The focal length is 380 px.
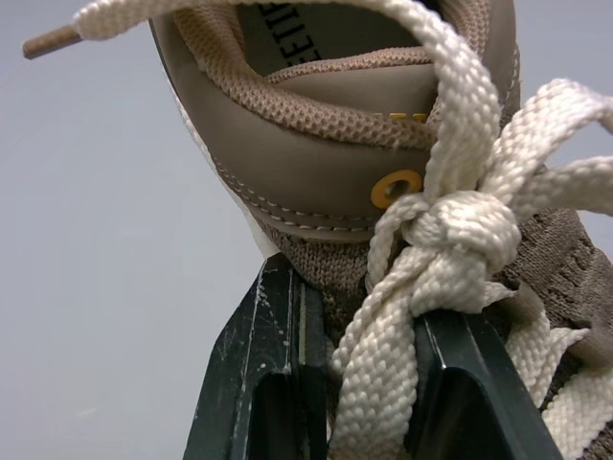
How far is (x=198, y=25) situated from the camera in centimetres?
7.0

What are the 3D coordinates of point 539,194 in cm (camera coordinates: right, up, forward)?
(3.8, 0.5, 6.2)

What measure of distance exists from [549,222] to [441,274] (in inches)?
1.97

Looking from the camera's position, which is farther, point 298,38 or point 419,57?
point 298,38

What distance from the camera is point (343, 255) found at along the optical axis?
0.234ft

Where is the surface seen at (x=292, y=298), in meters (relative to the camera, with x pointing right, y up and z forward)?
(-0.003, -0.013, 0.070)

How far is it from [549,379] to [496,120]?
0.197 ft

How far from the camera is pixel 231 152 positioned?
0.229ft

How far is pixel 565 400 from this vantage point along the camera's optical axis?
0.089m

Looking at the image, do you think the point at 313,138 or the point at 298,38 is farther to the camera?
the point at 298,38

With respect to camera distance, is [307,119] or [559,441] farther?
[559,441]

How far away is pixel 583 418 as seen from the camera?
86mm

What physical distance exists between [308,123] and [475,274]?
0.120ft

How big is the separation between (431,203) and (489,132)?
0.014m

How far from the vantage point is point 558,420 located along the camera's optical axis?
8.7 cm

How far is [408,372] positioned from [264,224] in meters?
0.039

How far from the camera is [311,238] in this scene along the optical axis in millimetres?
71

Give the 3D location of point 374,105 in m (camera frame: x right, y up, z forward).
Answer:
(0.011, 0.021, 0.066)

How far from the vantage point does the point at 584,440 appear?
0.277 ft

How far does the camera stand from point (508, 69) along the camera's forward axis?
0.073 m
